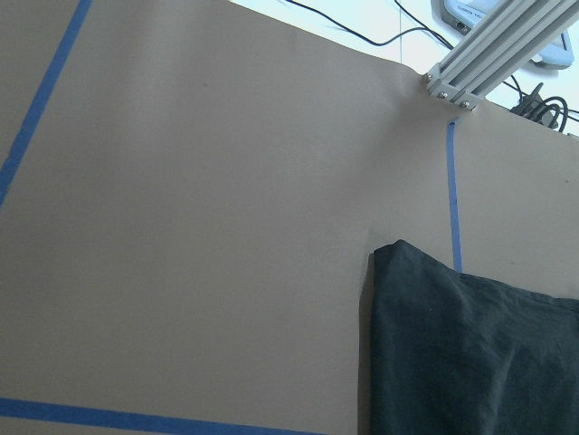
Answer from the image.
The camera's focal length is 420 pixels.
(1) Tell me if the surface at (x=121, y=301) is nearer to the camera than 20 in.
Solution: yes
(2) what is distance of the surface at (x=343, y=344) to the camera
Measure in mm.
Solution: That's 346 mm.
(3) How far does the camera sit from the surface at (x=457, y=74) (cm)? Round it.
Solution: The surface at (x=457, y=74) sits about 47 cm away.
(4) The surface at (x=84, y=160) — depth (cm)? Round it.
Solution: Estimated at 33 cm.
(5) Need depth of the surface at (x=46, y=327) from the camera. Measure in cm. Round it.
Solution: That's 28 cm.
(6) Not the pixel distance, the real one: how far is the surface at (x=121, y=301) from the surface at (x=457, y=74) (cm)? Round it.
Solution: The distance is about 42 cm.
